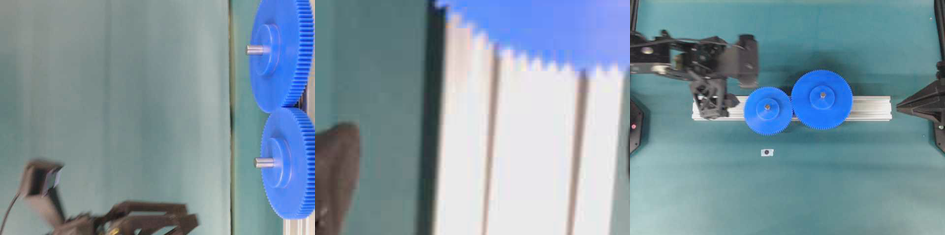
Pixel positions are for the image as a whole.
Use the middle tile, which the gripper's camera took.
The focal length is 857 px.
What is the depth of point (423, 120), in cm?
34.4
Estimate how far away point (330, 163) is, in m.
0.14
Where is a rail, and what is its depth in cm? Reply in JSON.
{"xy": [517, 234], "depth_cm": 33.4}
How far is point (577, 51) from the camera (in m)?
0.26
